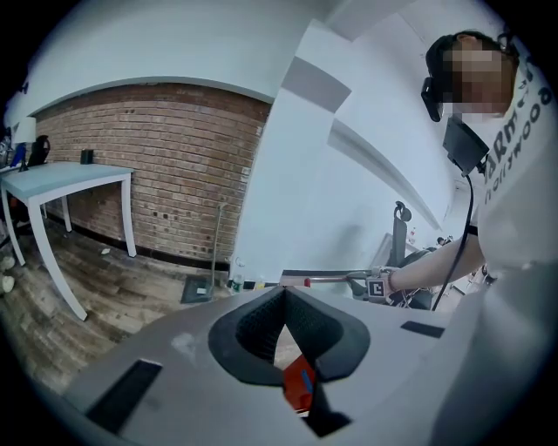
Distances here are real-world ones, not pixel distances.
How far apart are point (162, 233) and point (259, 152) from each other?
0.997m

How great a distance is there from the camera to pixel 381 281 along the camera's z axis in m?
0.303

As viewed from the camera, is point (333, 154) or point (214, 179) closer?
point (214, 179)

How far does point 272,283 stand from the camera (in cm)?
108.9

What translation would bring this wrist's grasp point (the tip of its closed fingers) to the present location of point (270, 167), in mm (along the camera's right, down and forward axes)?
(-79, -391, 661)

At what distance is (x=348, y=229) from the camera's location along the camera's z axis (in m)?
1.401

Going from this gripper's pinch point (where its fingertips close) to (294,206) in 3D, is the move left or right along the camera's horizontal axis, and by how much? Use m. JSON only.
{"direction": "right", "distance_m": 0.074}

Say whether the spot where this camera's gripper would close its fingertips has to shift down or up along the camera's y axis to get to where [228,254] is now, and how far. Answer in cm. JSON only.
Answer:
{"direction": "down", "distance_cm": 23.2}

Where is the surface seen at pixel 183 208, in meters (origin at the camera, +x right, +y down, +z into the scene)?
(-0.750, -0.107, 0.864)

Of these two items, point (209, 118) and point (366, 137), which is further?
point (366, 137)

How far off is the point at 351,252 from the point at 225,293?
149.8cm

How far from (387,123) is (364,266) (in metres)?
1.899

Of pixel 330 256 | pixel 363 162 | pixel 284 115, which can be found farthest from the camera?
pixel 330 256

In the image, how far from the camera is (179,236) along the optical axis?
921mm

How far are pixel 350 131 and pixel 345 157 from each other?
0.251 m

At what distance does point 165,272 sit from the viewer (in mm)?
836

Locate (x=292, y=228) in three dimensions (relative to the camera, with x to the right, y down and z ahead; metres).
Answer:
(0.075, 0.044, 0.961)

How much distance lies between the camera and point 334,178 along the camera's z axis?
1.125 meters

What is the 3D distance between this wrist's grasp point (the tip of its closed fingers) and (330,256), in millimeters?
1499

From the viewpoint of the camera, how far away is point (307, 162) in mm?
821

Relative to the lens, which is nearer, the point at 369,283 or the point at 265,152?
the point at 369,283

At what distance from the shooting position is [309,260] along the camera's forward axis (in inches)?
54.60

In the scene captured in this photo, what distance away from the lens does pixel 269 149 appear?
2.396 ft

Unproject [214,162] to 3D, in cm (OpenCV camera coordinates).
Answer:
(-48.3, -42.7, 82.6)

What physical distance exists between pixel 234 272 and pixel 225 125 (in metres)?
1.072

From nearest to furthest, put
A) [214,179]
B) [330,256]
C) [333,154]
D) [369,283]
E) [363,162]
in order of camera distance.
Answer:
[369,283] < [214,179] < [333,154] < [363,162] < [330,256]

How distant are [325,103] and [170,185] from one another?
1.227 m
